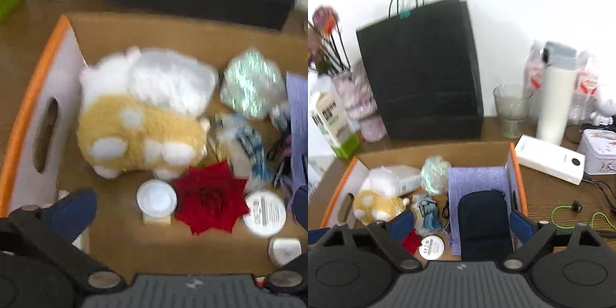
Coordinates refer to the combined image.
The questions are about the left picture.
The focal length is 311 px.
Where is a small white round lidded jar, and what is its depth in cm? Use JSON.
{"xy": [156, 199], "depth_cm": 22.8}
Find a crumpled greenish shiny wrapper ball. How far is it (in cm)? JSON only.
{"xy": [252, 81], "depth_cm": 29.4}
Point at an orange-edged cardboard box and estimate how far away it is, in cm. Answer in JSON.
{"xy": [32, 100], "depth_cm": 21.0}
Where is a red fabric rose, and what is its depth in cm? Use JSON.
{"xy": [209, 199], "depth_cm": 23.6}
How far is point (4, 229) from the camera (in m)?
0.078
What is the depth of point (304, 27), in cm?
45.7
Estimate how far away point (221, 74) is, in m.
0.334
